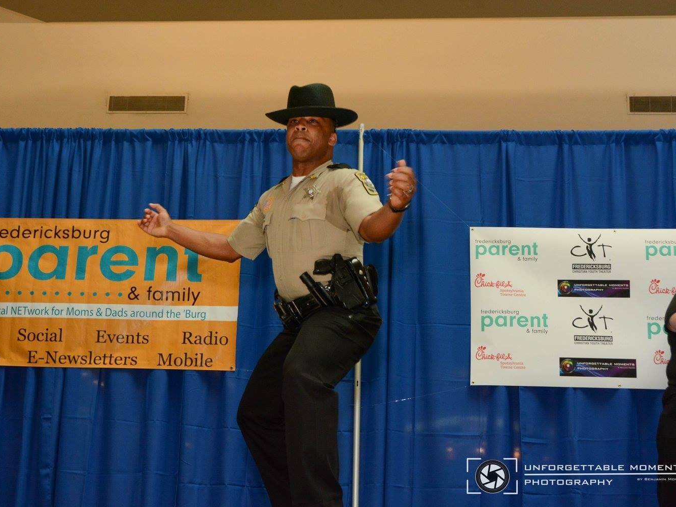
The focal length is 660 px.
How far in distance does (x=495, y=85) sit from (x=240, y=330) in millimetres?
2319

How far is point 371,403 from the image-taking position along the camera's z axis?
350 centimetres

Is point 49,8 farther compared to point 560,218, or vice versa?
point 49,8

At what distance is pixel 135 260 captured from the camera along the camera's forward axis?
3651 mm

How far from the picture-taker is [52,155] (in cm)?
383

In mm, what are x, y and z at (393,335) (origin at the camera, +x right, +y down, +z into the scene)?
(294, 436, 3528)

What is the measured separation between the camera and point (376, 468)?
3.41 m

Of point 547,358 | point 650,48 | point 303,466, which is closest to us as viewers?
point 303,466

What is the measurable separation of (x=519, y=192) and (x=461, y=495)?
5.38 feet

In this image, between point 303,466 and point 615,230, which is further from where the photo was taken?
point 615,230

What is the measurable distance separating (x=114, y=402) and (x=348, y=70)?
8.35 ft

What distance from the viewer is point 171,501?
3480 mm

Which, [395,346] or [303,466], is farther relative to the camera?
[395,346]

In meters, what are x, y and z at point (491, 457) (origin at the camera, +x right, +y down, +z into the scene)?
(0.80, 1.06, 3.45)

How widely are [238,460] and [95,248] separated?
1409mm

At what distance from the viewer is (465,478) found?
3435 mm

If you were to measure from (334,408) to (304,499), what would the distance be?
1.02ft

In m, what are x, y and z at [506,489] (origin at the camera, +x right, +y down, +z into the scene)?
(0.86, 1.21, 3.41)

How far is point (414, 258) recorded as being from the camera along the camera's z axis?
3.62 meters

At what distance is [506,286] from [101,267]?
7.24ft

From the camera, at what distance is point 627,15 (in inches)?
172

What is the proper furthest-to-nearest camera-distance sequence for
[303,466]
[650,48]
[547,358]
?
[650,48]
[547,358]
[303,466]

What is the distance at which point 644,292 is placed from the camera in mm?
3478
